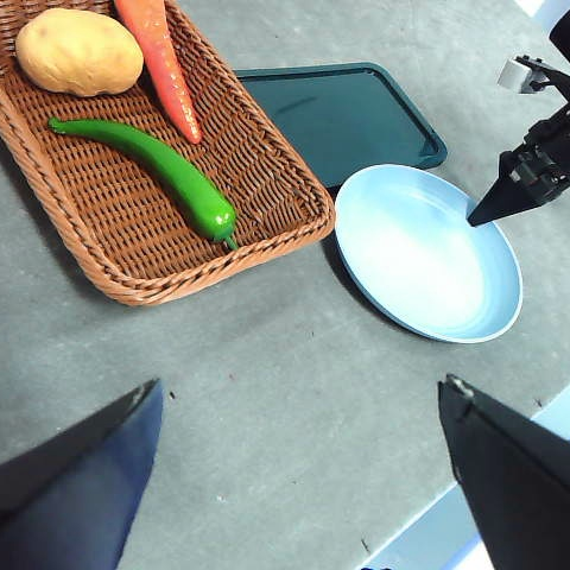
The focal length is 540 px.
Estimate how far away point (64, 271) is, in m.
0.374
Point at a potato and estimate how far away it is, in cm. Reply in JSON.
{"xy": [78, 51], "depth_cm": 40.5}
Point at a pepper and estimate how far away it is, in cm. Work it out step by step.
Pixel: (158, 169)
Endpoints: (82, 119), (234, 225)
Apparent size = sqrt((234 - 82)^2 + (225 - 119)^2) = 185 px
True size ≈ 14.3 cm
Depth = focal length * true size / apparent size = 540 * 14.3 / 185 = 41.7 cm
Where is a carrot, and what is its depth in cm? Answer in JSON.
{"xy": [162, 61], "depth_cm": 44.8}
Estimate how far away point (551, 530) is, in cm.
8.6
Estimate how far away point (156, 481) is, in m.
0.324
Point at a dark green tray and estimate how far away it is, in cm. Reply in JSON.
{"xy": [342, 114], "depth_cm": 59.5}
